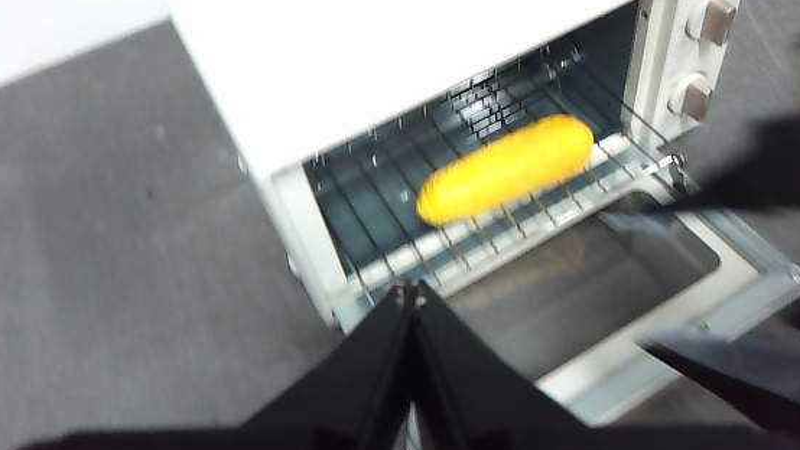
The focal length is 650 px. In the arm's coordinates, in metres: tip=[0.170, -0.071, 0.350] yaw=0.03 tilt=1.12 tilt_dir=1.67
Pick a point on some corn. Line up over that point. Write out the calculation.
Corn: at (504, 170)
Where the gripper would land: below the image
Gap right in the image ~ 0.032 m
Gap up in the image ~ 0.244 m
Image right, in the arm's axes = (cos(yaw), sin(yaw)) = (cos(0.03), sin(0.03)) = (1.000, 0.030)
Image up, in the arm's axes = (-sin(yaw), cos(yaw)) = (-0.030, 1.000)
Move = gap right * image right + gap up * image up = 0.032 * (1.000, 0.030) + 0.244 * (-0.030, 1.000) = (0.025, 0.245) m
Target = tip + move = (0.170, -0.071) + (0.025, 0.245) = (0.195, 0.174) m
Length of the move = sqrt(0.025**2 + 0.245**2) = 0.246 m
Lined up before moving (within 0.02 m)? 0.246 >= 0.02, so no
